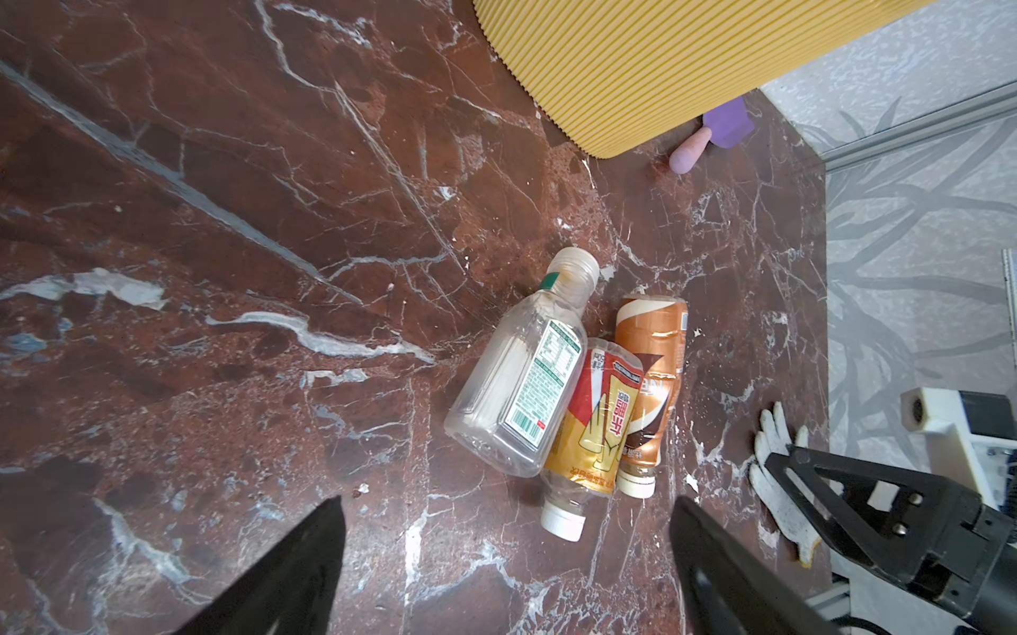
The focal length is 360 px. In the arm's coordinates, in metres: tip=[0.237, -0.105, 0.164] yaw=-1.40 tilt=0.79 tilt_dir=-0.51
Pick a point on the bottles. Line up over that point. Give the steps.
Bottles: at (594, 424)
Going straight down, the gripper lands at: (370, 430)
Offset right in the image ≈ 0.139 m
Offset up in the image ≈ -0.002 m
Image right, in the arm's axes = (cos(yaw), sin(yaw)) = (cos(-1.40), sin(-1.40)) = (0.170, -0.985)
Image up, in the arm's axes = (-sin(yaw), cos(yaw)) = (0.985, 0.170)
Move = offset right × image right + offset up × image up = 0.139 × (0.170, -0.985) + (-0.002) × (0.985, 0.170) = (0.022, -0.137) m
Goal = tip + move = (0.237, -0.105) + (0.022, -0.137) = (0.259, -0.242) m
Length of the move = √(0.022² + (-0.137)²) = 0.139 m
Lined up before moving (within 0.02 m)? 0.139 ≥ 0.02, so no
